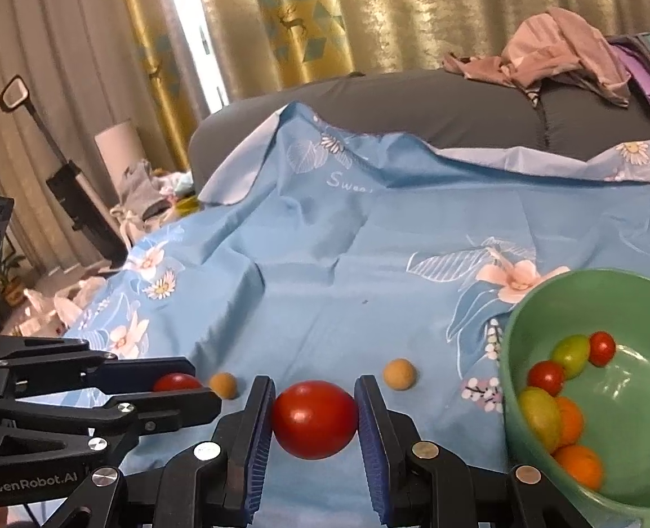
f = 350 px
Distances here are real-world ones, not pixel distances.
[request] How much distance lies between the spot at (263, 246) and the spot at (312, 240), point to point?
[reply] Going straight from the spot at (263, 246) to the spot at (312, 240) covers 0.108 m.
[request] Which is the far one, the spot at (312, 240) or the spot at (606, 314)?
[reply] Of the spot at (312, 240) and the spot at (606, 314), the more remote from the camera is the spot at (312, 240).
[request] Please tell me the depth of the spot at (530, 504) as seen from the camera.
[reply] From the lens, the spot at (530, 504) is about 0.051 m away.
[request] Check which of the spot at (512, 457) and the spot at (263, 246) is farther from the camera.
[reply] Comparing how far the spot at (512, 457) and the spot at (263, 246) are from the camera, the farther is the spot at (263, 246).
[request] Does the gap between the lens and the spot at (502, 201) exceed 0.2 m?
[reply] Yes
